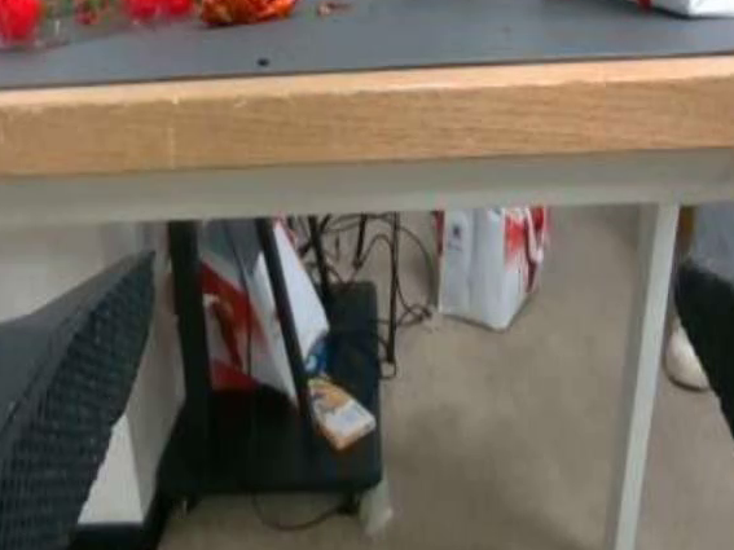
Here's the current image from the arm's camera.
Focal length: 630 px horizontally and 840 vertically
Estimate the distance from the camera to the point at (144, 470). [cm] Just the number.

117.0

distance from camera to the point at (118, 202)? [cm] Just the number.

26.1

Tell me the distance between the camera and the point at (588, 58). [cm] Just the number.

25.4

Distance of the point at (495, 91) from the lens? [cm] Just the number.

22.9

